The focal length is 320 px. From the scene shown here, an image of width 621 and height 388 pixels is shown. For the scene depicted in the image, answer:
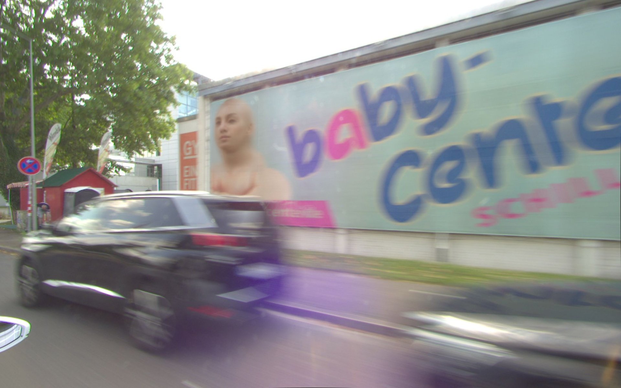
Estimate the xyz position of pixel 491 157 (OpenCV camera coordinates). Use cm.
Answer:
(557, -125, 979)

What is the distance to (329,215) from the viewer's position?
41.7 feet

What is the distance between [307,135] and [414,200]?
5097 millimetres

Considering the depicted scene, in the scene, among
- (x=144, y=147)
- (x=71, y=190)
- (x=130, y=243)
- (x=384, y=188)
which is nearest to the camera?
(x=130, y=243)

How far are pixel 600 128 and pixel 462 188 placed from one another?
3.68m

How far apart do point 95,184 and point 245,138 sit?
354 inches

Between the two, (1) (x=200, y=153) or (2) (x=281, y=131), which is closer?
(2) (x=281, y=131)

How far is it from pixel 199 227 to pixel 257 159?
1171 cm

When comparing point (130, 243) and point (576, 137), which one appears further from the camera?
point (576, 137)

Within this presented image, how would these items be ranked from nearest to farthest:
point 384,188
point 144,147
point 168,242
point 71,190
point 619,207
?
point 168,242, point 619,207, point 384,188, point 71,190, point 144,147

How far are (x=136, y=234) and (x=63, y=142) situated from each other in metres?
23.4

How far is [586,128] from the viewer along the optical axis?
8670mm

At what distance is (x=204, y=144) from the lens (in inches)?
640

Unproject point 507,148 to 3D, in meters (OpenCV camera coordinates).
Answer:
(5.92, -1.49, 9.55)

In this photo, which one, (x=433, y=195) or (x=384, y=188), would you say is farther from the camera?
(x=384, y=188)

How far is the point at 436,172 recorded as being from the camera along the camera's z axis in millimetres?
10595

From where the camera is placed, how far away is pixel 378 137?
1166 centimetres

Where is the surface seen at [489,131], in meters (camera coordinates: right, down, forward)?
(5.51, -2.05, 9.82)

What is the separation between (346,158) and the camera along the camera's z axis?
1234cm

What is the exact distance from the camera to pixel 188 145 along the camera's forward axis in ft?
65.9

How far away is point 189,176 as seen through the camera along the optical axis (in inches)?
790

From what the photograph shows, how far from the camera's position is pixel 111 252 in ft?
11.5

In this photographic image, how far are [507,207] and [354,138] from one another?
557cm
